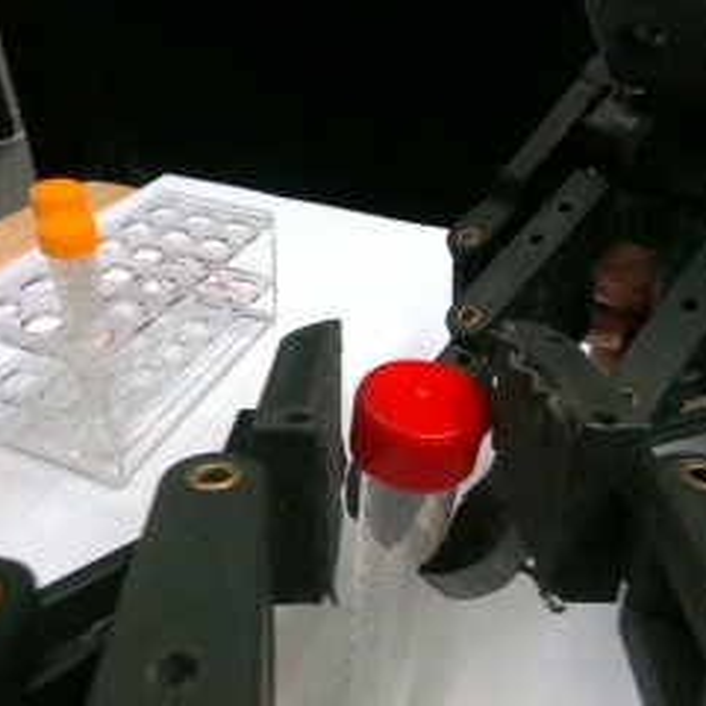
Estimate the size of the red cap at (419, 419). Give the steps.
True span ≈ 2.2 cm
Opposite edges: (406, 490), (431, 363)
Apparent span = √((431 - 406)² + (490 - 363)²) = 129 px
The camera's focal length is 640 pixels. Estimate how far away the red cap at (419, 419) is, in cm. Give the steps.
Distance from the camera = focal length × true span / apparent span = 640 × 2.2 / 129 = 10.9 cm
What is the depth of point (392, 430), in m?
0.095
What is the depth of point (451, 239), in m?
0.158
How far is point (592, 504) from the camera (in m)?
0.073
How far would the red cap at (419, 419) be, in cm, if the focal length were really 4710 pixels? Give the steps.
Distance from the camera = focal length × true span / apparent span = 4710 × 2.2 / 129 = 80.3 cm
